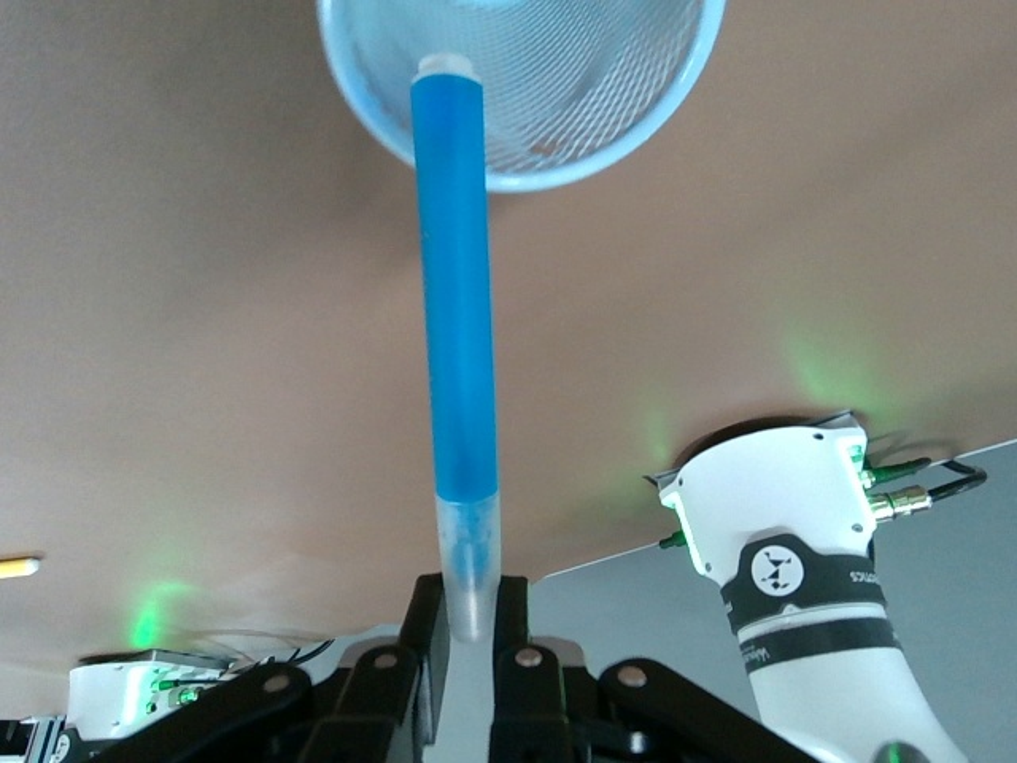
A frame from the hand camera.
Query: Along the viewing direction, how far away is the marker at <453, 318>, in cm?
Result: 12.8
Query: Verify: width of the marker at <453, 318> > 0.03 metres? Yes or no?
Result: No
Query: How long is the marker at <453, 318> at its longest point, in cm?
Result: 13.2
